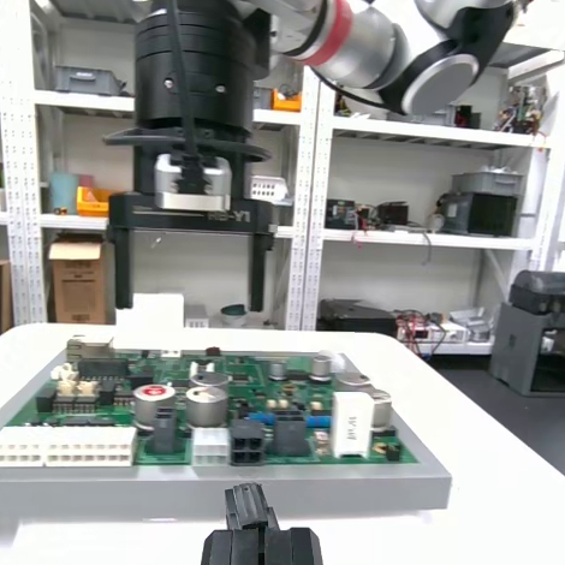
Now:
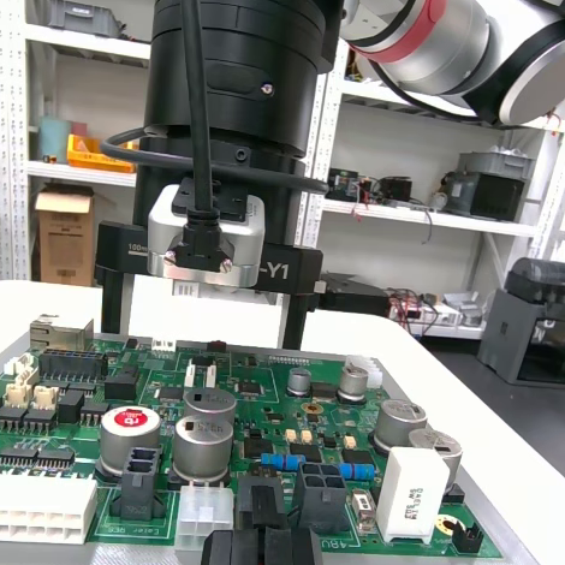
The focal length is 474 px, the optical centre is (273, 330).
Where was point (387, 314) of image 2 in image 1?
[395, 335]
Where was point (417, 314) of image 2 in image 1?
[425, 333]
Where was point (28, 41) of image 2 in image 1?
[37, 105]
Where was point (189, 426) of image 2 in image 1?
[195, 393]
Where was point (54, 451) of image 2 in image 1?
[100, 420]
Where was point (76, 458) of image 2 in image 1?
[114, 423]
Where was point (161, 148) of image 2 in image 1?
moved
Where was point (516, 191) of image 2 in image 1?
[510, 207]
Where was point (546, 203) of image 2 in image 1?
[541, 216]
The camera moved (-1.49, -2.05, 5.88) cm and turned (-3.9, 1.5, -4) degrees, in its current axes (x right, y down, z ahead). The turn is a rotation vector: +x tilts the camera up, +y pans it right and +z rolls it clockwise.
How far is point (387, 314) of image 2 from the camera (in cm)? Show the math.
Same point in image 1: (395, 335)
Lens distortion: small
With the camera's turn undone = (395, 335) rotated by (3.9, -1.5, 4) degrees = (382, 311)
Parallax in x = 382 − 387 = -5 px, too small to triangulate
Depth by eye ≈ 269.7 cm
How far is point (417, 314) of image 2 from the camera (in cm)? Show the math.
Same point in image 1: (425, 333)
Lens distortion: small
With the camera's turn undone = (425, 333) rotated by (3.9, -1.5, 4) degrees = (412, 311)
Parallax in x = 412 − 417 = -5 px, too small to triangulate
Depth by eye ≈ 274.1 cm
